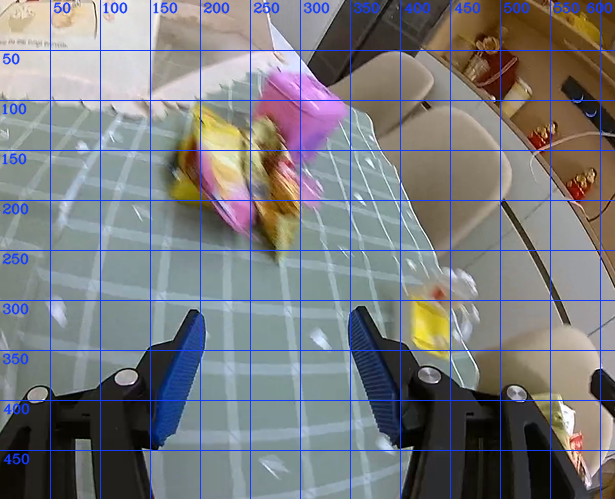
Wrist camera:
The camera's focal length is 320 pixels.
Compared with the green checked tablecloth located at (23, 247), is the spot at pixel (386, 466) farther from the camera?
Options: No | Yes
Yes
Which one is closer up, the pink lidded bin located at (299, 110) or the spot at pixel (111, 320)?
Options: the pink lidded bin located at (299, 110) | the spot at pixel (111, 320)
the spot at pixel (111, 320)
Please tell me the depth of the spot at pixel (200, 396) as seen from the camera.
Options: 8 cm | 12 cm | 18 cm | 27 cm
18 cm
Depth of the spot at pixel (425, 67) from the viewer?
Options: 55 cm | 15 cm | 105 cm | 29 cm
105 cm
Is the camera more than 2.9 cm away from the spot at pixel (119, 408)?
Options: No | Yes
Yes
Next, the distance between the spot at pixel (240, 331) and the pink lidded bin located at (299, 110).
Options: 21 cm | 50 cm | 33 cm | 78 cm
21 cm
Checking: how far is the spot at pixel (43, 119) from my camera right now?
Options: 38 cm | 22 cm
22 cm
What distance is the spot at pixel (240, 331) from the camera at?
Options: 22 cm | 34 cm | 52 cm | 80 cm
22 cm
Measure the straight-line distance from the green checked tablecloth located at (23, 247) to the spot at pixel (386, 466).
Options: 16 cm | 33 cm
33 cm
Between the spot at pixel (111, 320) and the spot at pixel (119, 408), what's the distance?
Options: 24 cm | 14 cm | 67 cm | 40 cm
14 cm
